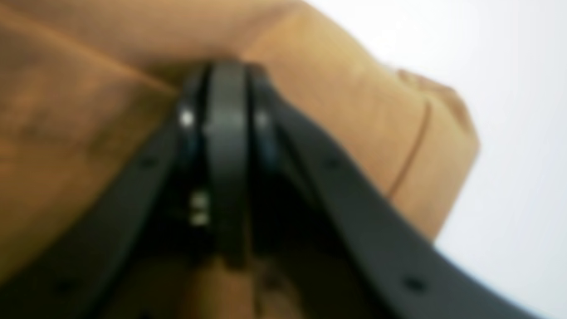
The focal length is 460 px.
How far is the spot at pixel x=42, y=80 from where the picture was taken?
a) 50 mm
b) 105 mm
b) 105 mm

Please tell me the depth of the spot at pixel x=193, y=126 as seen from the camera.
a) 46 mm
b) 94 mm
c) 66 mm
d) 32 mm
b) 94 mm

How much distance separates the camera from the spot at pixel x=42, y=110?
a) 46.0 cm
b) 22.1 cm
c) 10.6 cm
c) 10.6 cm

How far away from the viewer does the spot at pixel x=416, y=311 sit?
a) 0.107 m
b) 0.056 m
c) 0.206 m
b) 0.056 m

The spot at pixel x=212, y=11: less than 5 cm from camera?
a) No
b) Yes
a) No

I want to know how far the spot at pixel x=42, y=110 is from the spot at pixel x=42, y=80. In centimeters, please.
0.7 cm

